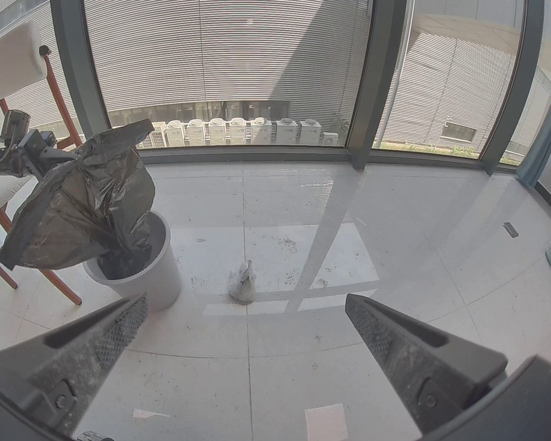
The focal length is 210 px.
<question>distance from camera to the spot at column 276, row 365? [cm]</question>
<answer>~48.8 cm.</answer>
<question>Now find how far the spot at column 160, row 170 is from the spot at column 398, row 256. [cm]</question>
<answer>~115.7 cm.</answer>
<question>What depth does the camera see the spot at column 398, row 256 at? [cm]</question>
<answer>~74.2 cm.</answer>
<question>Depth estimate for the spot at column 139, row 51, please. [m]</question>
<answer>~0.624 m.</answer>
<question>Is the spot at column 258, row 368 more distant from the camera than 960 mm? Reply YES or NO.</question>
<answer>NO.</answer>
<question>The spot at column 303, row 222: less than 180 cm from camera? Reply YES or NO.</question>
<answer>YES.</answer>
